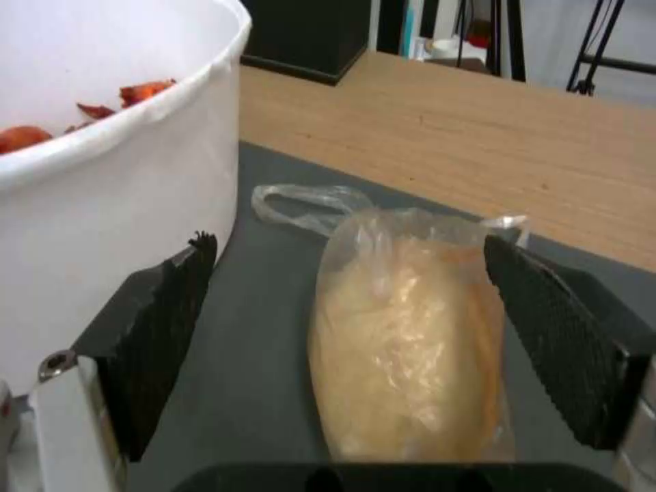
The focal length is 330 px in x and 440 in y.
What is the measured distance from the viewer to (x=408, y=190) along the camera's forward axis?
0.238 m

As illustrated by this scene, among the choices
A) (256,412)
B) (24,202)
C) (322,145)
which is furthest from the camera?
(322,145)

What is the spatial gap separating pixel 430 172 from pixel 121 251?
20.5cm

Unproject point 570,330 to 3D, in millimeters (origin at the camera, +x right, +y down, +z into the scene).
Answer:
(61, 16, 84)

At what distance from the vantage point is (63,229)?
0.385ft

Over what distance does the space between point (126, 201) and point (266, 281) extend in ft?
0.244

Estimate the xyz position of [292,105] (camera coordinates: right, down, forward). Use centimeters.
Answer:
(-3.6, -10.0, 31.9)

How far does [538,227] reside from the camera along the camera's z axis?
21.7cm

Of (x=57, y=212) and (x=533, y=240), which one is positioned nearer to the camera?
(x=57, y=212)

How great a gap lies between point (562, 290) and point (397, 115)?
0.246 m

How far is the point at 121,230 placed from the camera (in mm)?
135

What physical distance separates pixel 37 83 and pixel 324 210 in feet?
0.745

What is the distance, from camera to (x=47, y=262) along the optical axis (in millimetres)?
118

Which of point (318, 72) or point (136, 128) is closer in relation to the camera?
point (136, 128)

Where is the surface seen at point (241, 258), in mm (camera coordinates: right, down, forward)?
(-51, 6, 193)

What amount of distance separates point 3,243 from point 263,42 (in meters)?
0.338

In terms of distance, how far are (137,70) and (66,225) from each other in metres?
0.184

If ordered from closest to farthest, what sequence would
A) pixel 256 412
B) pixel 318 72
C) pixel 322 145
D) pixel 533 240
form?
1. pixel 256 412
2. pixel 533 240
3. pixel 322 145
4. pixel 318 72

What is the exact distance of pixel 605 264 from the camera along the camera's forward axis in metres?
0.196

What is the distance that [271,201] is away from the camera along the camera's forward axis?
0.227 metres

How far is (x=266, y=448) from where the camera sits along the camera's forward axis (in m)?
0.131

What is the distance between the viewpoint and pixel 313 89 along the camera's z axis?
0.343 m
